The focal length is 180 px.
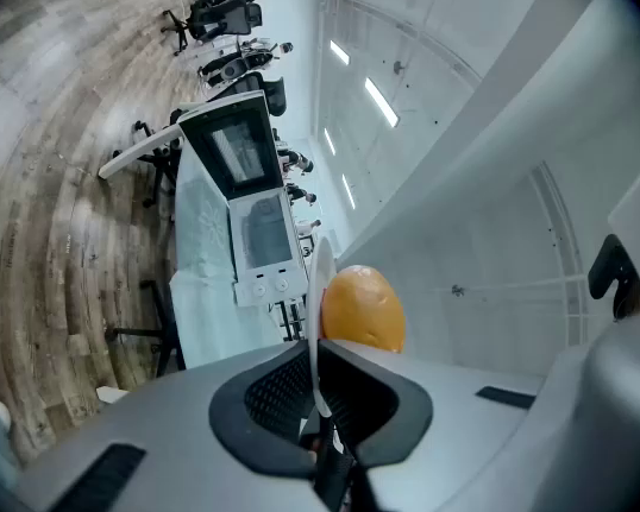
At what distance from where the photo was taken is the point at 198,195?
0.475 m

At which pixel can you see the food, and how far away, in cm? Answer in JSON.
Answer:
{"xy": [362, 308], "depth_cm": 11.5}

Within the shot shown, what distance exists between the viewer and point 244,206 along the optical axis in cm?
66.7

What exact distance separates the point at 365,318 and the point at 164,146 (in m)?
1.700

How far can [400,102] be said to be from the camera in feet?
8.592

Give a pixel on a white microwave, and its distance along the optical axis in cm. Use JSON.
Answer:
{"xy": [263, 236], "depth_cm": 64.8}

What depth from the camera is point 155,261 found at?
0.962 metres

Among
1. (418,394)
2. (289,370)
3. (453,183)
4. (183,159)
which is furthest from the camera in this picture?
(453,183)

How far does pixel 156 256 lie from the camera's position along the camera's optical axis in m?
0.985

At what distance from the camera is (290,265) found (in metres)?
0.619

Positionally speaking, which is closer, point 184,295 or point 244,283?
point 184,295

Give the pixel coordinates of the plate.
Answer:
(317, 301)

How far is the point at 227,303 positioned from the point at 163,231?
1147 mm

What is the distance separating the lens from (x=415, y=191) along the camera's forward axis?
5.056 feet

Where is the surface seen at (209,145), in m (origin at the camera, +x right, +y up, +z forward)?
(-0.324, 0.331, 0.429)

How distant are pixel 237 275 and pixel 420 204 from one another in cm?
182.5

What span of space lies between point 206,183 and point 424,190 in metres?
1.625

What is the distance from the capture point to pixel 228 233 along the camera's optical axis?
643 mm

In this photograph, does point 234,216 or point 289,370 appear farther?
point 234,216

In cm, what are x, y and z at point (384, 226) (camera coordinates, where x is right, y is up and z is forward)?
(87.3, 39.9, 233.6)
